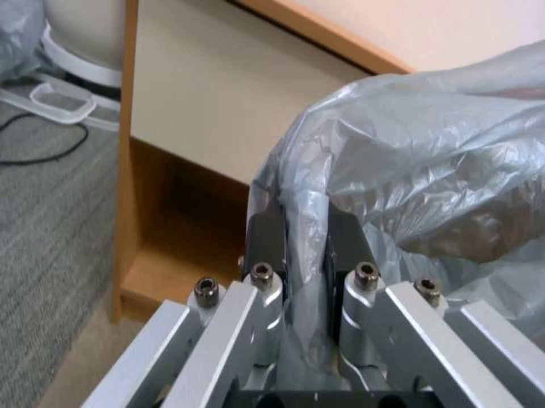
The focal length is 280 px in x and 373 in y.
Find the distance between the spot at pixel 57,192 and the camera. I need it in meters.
approx. 0.601 meters

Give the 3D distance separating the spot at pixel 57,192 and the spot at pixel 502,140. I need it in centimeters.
approx. 75.2 centimeters

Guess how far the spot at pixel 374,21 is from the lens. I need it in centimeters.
approx. 30.9 centimeters

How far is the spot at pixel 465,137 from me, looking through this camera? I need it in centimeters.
approx. 13.4 centimeters

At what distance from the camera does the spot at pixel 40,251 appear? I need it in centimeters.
approx. 49.7 centimeters

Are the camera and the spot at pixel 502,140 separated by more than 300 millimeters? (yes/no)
no

